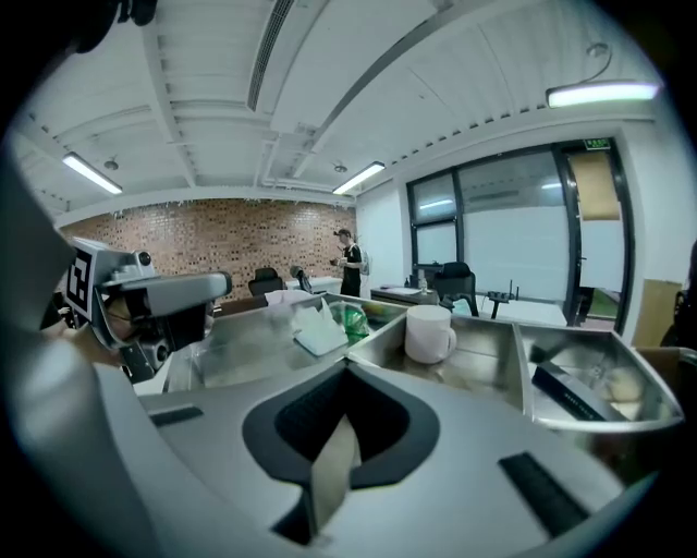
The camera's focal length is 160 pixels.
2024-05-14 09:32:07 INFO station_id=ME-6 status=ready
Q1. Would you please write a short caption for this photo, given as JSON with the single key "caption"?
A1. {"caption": "A wide-angle view over metal trays of objects in a room with a brick-patterned wall and large windows"}

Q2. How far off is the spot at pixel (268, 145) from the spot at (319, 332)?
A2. 2.7 m

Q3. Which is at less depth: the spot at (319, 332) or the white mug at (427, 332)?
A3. the white mug

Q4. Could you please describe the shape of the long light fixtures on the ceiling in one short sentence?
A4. They are long, narrow, straight bars.

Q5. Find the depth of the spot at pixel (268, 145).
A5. 1.8 m

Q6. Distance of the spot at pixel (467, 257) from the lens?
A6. 2.3 m

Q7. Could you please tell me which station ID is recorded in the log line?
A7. Station ID ME-6

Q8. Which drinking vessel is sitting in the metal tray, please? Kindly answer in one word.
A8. Mug

